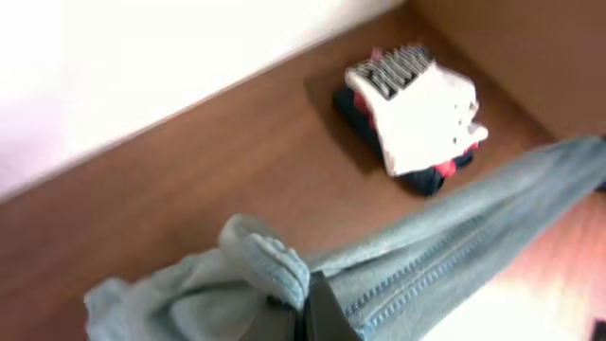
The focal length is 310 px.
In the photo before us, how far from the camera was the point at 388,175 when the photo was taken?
0.546m

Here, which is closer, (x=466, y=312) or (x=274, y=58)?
(x=466, y=312)

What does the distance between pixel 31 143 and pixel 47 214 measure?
91mm

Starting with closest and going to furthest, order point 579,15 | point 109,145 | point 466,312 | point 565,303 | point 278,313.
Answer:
point 278,313, point 109,145, point 466,312, point 565,303, point 579,15

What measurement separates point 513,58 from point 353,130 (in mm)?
486

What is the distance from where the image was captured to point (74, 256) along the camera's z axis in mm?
359

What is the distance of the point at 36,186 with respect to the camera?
0.379 m

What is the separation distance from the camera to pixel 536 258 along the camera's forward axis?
56.5 cm

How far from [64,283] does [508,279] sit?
2.145 feet

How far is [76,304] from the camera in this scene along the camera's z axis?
1.117 ft

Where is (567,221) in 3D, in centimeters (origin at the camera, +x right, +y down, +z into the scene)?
(55.1, 10.4, 63.5)

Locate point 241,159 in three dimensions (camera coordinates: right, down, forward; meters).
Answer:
(-0.096, -0.018, 0.477)

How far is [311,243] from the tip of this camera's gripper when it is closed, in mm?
363

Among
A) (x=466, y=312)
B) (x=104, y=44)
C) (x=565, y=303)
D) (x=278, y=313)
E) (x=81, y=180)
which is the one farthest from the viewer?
(x=565, y=303)

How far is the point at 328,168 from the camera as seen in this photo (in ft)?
1.695

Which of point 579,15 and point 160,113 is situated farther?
point 579,15

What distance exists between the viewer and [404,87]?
0.565 meters

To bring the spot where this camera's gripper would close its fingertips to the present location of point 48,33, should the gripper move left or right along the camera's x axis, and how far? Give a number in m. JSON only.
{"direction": "left", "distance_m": 0.217}

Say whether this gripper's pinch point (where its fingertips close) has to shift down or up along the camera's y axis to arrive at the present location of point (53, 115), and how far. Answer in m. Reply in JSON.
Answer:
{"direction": "up", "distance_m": 0.094}

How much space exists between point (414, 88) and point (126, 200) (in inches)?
20.15

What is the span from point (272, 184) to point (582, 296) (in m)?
0.605

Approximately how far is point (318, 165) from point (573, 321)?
1.702 feet

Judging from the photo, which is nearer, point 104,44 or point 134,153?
point 104,44

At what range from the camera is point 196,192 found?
435 millimetres

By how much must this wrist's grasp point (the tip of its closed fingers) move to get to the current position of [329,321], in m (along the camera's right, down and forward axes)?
(0.006, -0.004, -0.034)

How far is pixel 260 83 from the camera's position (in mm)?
553

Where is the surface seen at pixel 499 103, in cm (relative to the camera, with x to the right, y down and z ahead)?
(47.7, -16.5, 74.3)
